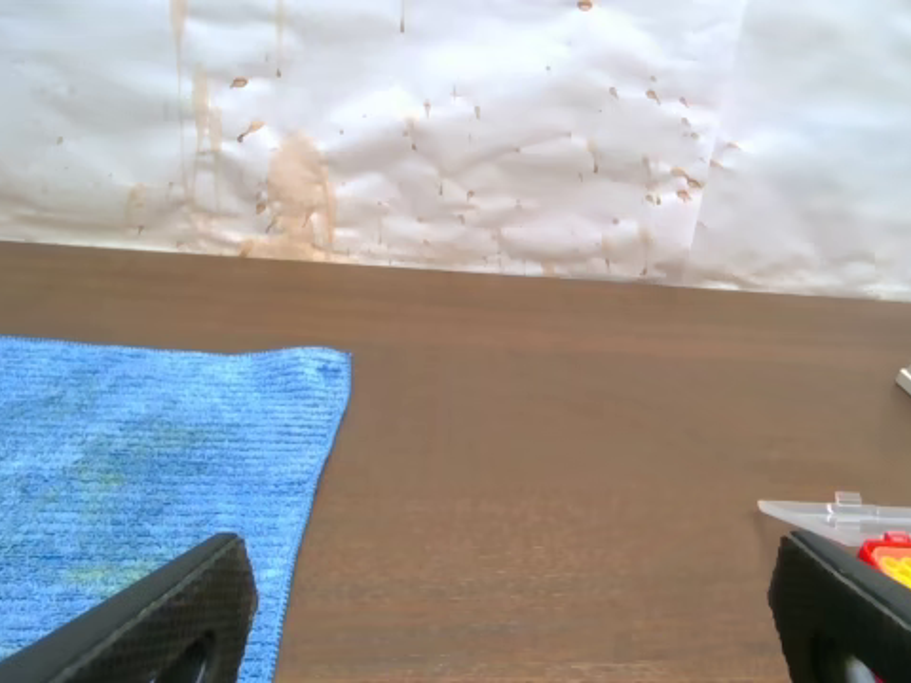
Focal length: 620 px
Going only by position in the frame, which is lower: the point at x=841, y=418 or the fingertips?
The fingertips
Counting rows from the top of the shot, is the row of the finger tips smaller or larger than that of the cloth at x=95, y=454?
Larger
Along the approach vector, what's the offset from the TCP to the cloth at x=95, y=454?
Around 19.1 centimeters
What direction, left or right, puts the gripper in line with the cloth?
Left
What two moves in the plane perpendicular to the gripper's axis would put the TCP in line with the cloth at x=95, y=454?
Left: 23.6 centimeters, down: 13.3 centimeters
